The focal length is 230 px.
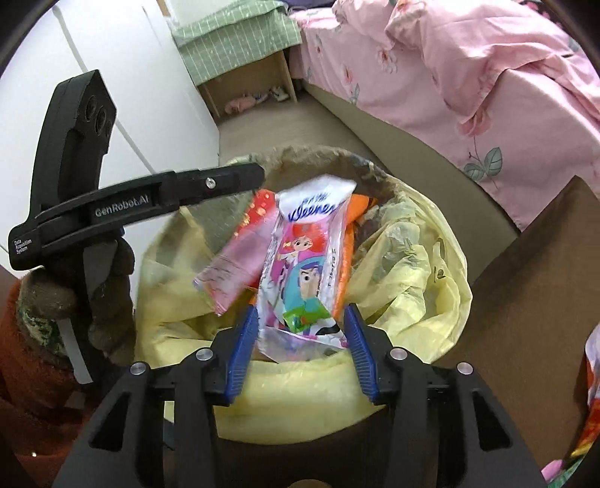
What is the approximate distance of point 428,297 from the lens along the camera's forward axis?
117 millimetres

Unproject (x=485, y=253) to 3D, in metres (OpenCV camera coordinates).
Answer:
(0.427, 0.003, 0.408)

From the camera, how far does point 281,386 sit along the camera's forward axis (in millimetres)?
93

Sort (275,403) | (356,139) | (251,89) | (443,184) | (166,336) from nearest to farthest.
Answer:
(275,403), (166,336), (443,184), (356,139), (251,89)

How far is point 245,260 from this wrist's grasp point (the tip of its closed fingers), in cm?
6.8

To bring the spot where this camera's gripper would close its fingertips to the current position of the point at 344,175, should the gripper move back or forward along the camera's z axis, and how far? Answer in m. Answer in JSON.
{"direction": "forward", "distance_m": 0.070}

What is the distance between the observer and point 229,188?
0.417ft

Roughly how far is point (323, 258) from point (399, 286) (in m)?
0.046

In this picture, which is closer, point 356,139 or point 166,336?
point 166,336

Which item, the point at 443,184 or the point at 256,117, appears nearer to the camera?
the point at 443,184

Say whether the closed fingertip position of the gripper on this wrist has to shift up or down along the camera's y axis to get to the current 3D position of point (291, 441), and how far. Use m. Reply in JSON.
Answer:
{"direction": "down", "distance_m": 0.051}

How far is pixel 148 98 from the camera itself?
471 millimetres

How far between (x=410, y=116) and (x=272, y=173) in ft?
1.649

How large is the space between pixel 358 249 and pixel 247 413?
0.119 meters

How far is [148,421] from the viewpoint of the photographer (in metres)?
0.041

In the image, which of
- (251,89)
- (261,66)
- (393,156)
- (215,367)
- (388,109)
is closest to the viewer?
(215,367)

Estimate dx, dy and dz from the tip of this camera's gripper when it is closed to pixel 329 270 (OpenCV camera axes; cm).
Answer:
(1.4, -2.7, -1.0)

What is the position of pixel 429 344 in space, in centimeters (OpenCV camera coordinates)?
(6.2, 4.4, 9.2)

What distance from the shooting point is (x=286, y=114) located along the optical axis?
4.179 ft

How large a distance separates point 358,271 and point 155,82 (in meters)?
0.892

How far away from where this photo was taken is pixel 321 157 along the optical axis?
0.202 metres

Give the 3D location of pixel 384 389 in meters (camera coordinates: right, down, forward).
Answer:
(0.027, 0.043, 0.061)

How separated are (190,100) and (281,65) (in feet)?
2.252

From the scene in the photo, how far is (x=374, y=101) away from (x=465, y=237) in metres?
0.508

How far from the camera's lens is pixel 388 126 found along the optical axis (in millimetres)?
626

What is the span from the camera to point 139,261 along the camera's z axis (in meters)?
0.360

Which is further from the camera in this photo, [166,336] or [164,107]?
[164,107]
